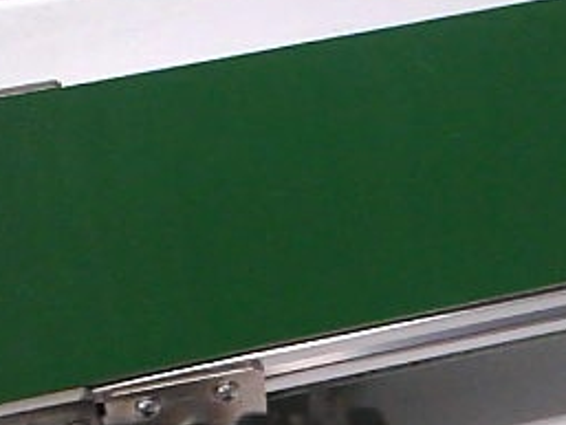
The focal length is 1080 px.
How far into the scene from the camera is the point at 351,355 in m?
0.338

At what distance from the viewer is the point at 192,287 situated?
1.152ft

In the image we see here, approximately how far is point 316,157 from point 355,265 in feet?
0.182

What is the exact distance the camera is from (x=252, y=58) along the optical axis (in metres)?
0.435

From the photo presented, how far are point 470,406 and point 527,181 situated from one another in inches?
3.35

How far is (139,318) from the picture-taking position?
343 mm

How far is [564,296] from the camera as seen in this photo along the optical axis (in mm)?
341

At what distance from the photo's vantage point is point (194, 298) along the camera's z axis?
1.139 feet

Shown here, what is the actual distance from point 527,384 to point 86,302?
16.3 centimetres

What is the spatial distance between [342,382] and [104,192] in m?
0.110

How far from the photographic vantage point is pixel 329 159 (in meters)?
0.390

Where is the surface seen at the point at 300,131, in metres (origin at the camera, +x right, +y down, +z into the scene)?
(0.007, -0.030, 0.402)

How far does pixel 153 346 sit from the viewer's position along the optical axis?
0.334 m

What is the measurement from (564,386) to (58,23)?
13.14 inches

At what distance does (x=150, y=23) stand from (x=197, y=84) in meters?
0.160

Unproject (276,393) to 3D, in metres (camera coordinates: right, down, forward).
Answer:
(-0.002, 0.058, 0.345)

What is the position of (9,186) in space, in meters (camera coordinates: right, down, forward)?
(-0.098, -0.009, 0.392)

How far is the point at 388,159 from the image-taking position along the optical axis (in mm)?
387
